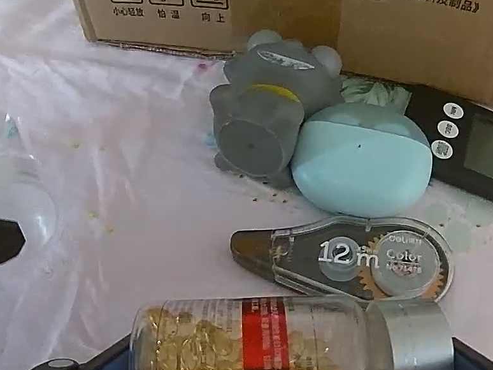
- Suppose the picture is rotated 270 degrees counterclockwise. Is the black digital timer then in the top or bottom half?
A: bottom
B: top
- A
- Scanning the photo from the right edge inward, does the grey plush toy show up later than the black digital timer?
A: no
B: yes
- B
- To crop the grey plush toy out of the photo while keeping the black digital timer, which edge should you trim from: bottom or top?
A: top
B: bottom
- A
